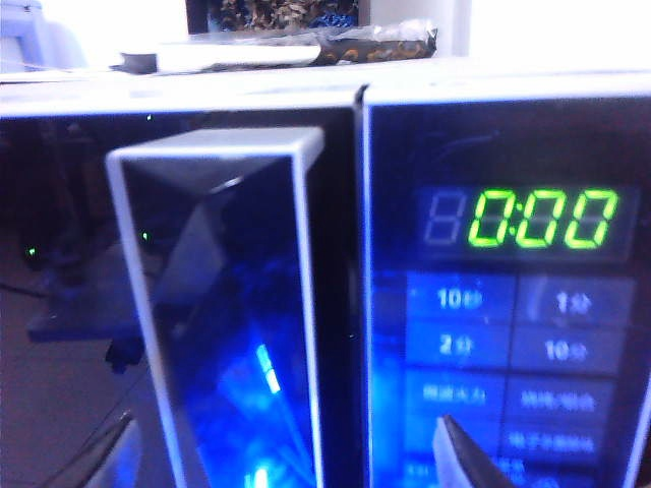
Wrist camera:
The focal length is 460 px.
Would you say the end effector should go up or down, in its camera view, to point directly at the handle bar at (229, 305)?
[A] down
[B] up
[B]
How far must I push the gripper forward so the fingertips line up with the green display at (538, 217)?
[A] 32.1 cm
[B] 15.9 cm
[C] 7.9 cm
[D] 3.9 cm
[D]
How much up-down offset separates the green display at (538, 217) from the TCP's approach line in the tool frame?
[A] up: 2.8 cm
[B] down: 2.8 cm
[A]
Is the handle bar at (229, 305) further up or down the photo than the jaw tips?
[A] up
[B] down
[A]
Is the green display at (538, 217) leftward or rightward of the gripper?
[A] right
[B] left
[A]
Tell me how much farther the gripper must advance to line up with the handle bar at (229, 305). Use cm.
1.5 cm
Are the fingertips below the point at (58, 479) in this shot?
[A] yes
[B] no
[B]
